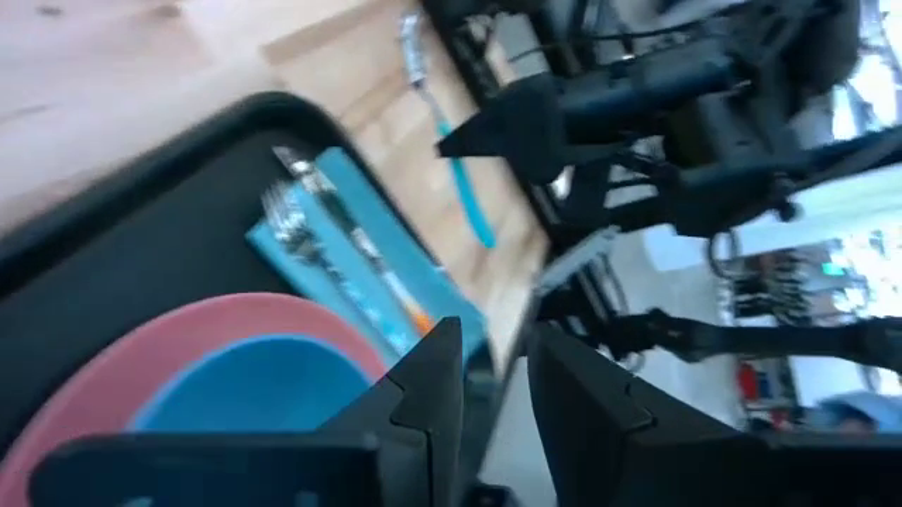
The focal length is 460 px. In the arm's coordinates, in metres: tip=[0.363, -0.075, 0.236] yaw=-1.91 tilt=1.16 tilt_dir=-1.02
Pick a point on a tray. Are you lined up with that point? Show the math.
Tray: pixel (138, 251)
Going straight down, the gripper lands at: (165, 397)
Offset right in the image ≈ -0.006 m
Offset up in the image ≈ 0.087 m
Image right, in the arm's axes = (cos(yaw), sin(yaw)) = (cos(-1.91), sin(-1.91)) = (-0.333, -0.943)
Image up, in the arm's axes = (-sin(yaw), cos(yaw)) = (0.943, -0.333)
Move = offset right · image right + offset up · image up = -0.006 · (-0.333, -0.943) + 0.087 · (0.943, -0.333) = (0.084, -0.023) m
New position = tip + move = (0.363, -0.075) + (0.084, -0.023) = (0.447, -0.098) m
Length of the move = √(0.084² + (-0.023)²) = 0.087 m
Lined up (within 0.02 m)? 0.087 ≥ 0.02, so no
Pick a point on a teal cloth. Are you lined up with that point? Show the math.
Teal cloth: pixel (443, 302)
Going straight down, the gripper lands at: (165, 397)
Offset right in the image ≈ 0.253 m
Offset up in the image ≈ 0.127 m
Image right, in the arm's axes = (cos(yaw), sin(yaw)) = (cos(-1.91), sin(-1.91)) = (-0.333, -0.943)
Image up, in the arm's axes = (-sin(yaw), cos(yaw)) = (0.943, -0.333)
Move = offset right · image right + offset up · image up = 0.253 · (-0.333, -0.943) + 0.127 · (0.943, -0.333) = (0.036, -0.281) m
New position = tip + move = (0.363, -0.075) + (0.036, -0.281) = (0.399, -0.356) m
Length of the move = √(0.036² + (-0.281)²) = 0.283 m
Lined up (within 0.02 m)? 0.283 ≥ 0.02, so no
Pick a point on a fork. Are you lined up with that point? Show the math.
Fork: pixel (286, 217)
Going straight down, the gripper lands at: (165, 397)
Offset right in the image ≈ 0.075 m
Offset up in the image ≈ 0.143 m
Image right, in the arm's axes = (cos(yaw), sin(yaw)) = (cos(-1.91), sin(-1.91)) = (-0.333, -0.943)
Image up, in the arm's axes = (-sin(yaw), cos(yaw)) = (0.943, -0.333)
Move = offset right · image right + offset up · image up = 0.075 · (-0.333, -0.943) + 0.143 · (0.943, -0.333) = (0.110, -0.118) m
New position = tip + move = (0.363, -0.075) + (0.110, -0.118) = (0.473, -0.193) m
Length of the move = √(0.110² + (-0.118)²) = 0.161 m
Lined up (within 0.02 m)? 0.161 ≥ 0.02, so no
